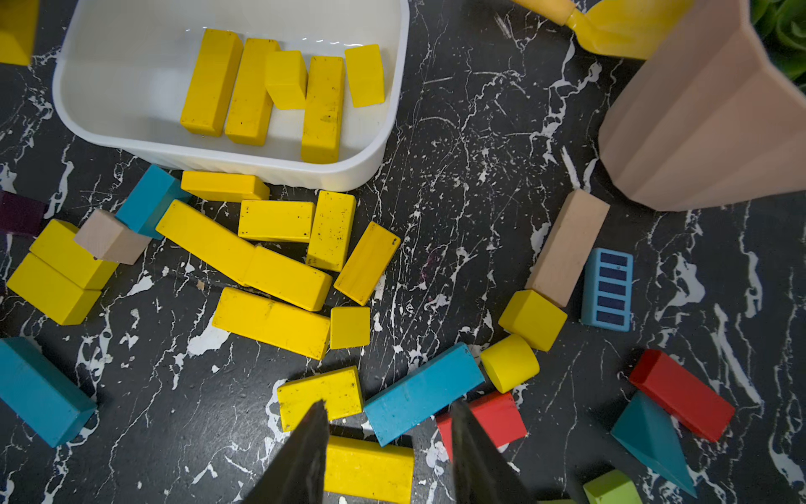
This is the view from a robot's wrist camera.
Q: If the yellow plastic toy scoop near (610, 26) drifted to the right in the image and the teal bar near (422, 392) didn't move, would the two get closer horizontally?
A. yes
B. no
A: B
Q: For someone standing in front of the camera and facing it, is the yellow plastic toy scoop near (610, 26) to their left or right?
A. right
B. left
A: B
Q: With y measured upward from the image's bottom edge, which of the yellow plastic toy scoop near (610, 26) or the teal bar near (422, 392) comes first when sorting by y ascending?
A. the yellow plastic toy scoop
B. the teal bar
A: B
